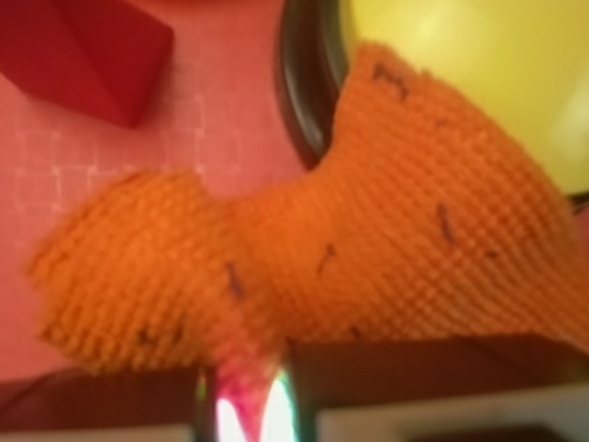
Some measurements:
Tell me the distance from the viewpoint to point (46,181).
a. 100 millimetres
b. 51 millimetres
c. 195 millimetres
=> a.
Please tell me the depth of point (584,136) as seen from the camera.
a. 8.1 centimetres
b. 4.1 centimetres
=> a.
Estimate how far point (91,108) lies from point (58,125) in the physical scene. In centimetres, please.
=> 1.2 centimetres
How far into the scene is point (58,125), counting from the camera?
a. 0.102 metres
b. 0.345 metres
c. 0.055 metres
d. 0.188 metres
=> a.
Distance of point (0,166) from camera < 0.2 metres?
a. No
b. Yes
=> b.
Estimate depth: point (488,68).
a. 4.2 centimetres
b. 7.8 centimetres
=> b.
